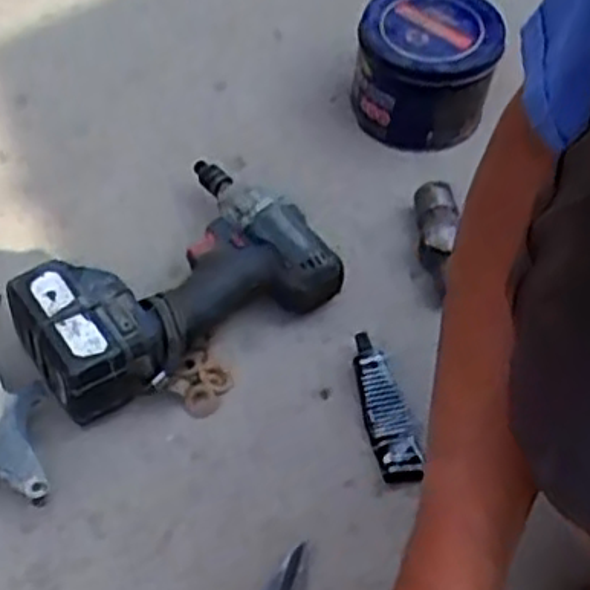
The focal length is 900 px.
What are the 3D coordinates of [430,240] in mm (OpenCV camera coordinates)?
(105, -41, 720)

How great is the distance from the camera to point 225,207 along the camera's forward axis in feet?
2.323

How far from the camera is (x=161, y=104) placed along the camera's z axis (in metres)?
0.791

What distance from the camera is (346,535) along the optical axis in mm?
612

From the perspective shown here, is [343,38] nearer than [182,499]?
No

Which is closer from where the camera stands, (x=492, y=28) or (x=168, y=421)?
(x=168, y=421)

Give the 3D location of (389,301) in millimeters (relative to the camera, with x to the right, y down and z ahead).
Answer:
(74, 6, 724)

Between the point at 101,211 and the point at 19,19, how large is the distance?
0.686ft

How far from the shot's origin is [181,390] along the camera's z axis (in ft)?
2.130

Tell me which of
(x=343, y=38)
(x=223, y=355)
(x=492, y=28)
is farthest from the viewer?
(x=343, y=38)

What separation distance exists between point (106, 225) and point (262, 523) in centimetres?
28.6

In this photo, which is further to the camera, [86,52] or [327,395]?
[86,52]

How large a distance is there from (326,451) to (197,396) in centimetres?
10.2

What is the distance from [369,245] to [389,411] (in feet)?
0.503

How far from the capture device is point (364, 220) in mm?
762

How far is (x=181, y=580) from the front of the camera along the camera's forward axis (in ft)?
1.912

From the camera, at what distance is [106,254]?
2.406ft

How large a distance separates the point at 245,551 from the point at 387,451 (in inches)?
5.03

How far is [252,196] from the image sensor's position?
69.9cm

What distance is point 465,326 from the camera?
435mm

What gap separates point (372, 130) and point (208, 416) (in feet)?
0.964

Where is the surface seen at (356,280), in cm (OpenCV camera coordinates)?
(4.9, -1.1, 73.4)

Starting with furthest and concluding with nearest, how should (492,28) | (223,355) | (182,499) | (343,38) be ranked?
(343,38)
(492,28)
(223,355)
(182,499)
